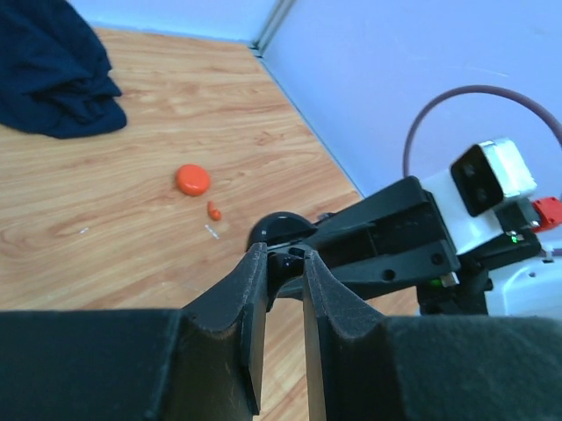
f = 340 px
Operator: What's the depth to the loose bud at (214, 210)? Give it in cm. Round it.
Robot: about 49 cm
Operator: Is it the small black earbud at (287, 260) or the orange case at (192, 179) that's farther from the camera?
Robot: the orange case
Operator: Hey, which is nearer the camera, the dark cloth at (53, 70) or the spot at pixel (491, 67)?
Robot: the dark cloth at (53, 70)
Operator: How far off is the small black earbud at (287, 260) from the dark cloth at (53, 70)? Give it in cm. Round it.
Robot: about 41 cm
Operator: Verify: the spot at pixel (418, 278) has smaller depth from the camera than the spot at pixel (277, 163). True or false?
Robot: true
Operator: distance from camera to the spot at pixel (376, 95)? Give it in cm. Round it.
Robot: about 76 cm
Operator: Which one is deeper in the image, the spot at pixel (215, 69) or the spot at pixel (135, 285)?
Robot: the spot at pixel (215, 69)
Operator: Let me check the distance from the loose bud at (214, 210) to the orange case at (192, 179). Give it in cm. Round it.
Robot: about 5 cm
